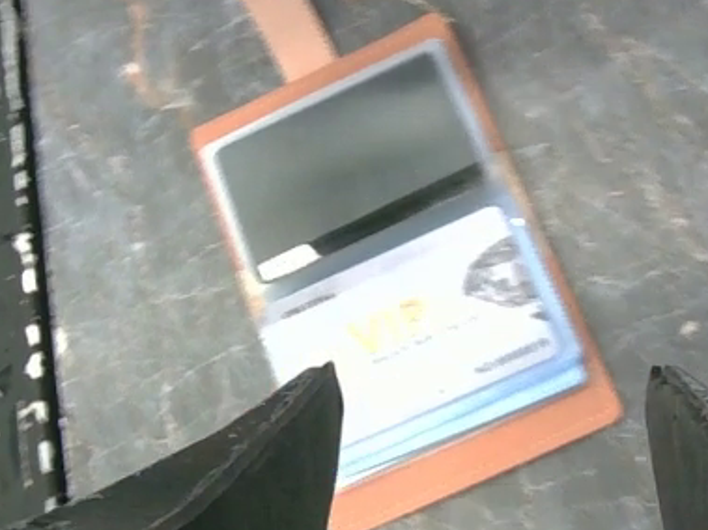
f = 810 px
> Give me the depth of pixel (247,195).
~29.6 centimetres
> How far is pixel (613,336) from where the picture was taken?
~25.4 centimetres
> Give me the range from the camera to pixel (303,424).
~12.4 centimetres
